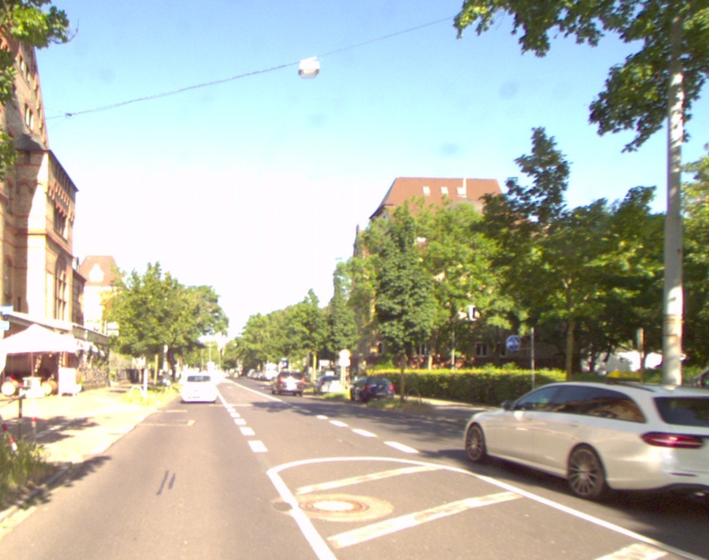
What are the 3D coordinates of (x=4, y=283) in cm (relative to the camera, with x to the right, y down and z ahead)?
(-1868, -11, 2931)

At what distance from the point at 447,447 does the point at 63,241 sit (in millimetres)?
37740

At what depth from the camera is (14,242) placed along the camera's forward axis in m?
37.0

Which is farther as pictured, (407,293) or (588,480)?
(407,293)

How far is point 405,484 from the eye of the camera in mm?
8723

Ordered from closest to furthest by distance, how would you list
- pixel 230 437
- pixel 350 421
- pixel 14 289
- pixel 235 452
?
pixel 235 452, pixel 230 437, pixel 350 421, pixel 14 289

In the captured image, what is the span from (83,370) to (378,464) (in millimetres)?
26366

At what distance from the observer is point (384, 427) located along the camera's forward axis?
18208mm

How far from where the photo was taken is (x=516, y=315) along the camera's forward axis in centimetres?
5624

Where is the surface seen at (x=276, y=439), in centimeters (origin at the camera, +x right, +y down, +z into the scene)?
(-183, 364, 1354)

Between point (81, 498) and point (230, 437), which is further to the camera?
point (230, 437)

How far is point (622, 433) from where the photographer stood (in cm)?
757

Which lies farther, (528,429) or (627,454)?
(528,429)

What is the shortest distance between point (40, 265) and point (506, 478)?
3667 centimetres

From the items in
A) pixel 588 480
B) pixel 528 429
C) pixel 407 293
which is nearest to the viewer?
pixel 588 480

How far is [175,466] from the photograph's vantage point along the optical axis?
968cm

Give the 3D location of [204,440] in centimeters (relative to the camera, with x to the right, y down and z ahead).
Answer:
(-345, 364, 1319)

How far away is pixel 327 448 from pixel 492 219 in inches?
332

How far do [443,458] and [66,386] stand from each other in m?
20.8

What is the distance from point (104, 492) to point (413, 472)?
16.0 feet

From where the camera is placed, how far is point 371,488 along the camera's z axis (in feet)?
27.3

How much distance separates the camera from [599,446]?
7793mm

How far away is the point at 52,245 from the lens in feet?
129
